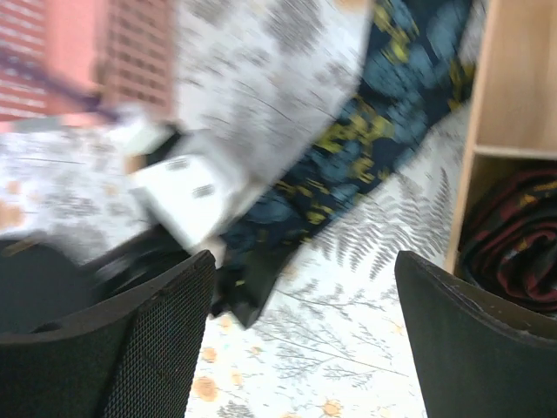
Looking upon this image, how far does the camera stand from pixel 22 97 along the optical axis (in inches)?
18.16

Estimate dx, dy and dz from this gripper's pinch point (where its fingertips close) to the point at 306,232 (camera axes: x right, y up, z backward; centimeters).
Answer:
(1.4, -0.1, -18.5)

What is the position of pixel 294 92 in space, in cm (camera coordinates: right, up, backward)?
(1.5, 10.6, -34.5)

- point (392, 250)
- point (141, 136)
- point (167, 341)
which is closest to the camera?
point (167, 341)

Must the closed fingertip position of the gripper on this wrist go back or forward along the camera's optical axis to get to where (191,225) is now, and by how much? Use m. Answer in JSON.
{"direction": "forward", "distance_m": 0.040}

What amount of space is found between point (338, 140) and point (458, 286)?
0.220 meters

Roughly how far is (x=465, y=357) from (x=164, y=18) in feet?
1.358

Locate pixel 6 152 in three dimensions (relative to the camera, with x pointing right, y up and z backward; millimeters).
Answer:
(-378, 78, -553)

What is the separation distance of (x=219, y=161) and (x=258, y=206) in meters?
0.144

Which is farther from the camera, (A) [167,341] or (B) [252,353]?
(B) [252,353]

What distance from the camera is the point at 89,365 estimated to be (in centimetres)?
6.8

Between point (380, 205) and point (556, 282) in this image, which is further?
point (380, 205)

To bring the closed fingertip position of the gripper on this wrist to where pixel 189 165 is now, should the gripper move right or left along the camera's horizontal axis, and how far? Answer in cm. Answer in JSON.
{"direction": "left", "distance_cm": 5.4}

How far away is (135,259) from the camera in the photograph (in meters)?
0.232

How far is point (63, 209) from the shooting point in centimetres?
50.0

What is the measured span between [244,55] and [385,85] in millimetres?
145

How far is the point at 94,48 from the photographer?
0.458 meters

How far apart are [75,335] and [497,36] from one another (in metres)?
0.313

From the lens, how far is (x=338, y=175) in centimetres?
30.8

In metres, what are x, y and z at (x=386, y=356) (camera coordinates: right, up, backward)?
(0.093, -0.127, -0.314)

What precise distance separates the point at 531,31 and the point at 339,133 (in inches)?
6.02

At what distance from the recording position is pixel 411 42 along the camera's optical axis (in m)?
0.290

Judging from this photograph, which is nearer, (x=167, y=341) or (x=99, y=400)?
(x=99, y=400)

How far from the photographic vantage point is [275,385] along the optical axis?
0.366m

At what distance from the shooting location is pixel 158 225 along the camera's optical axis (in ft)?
0.816

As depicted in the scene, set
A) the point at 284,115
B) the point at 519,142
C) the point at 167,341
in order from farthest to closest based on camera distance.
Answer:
the point at 284,115 > the point at 519,142 > the point at 167,341

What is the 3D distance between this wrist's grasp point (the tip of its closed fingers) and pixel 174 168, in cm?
8.2
